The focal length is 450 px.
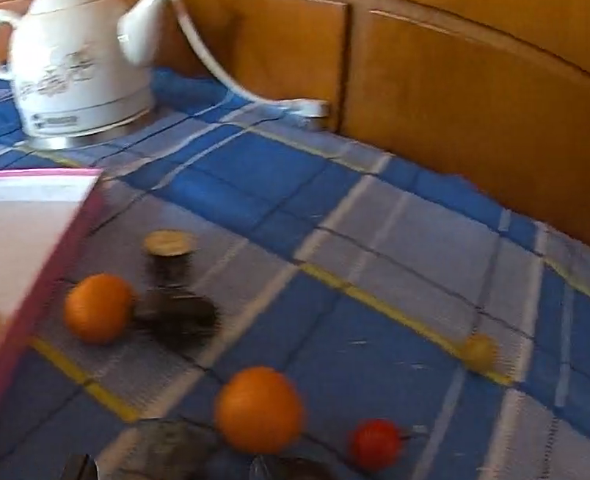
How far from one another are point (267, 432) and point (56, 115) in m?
0.38

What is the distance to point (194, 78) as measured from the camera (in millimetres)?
567

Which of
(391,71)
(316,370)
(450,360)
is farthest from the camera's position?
(391,71)

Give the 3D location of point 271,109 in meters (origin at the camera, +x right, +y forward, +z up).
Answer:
(-0.022, 0.525, 0.155)

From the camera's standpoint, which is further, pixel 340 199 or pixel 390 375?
pixel 340 199

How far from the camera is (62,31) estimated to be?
14.32 inches

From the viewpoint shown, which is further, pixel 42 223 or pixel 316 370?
pixel 42 223

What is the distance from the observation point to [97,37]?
1.240 feet

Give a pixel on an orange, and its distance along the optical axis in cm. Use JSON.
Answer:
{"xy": [260, 409], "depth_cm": 18.7}

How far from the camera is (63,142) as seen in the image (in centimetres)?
42.2

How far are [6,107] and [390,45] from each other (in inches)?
18.71

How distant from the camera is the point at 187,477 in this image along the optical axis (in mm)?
159

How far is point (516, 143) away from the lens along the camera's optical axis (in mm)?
424

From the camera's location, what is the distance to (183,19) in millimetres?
422

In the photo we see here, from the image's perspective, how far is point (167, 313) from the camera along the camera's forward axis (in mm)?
221

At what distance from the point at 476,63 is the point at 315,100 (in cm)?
18.6

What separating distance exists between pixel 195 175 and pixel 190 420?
0.23 metres

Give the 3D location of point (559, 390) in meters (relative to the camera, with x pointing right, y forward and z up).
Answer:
(0.192, 0.265, -0.087)
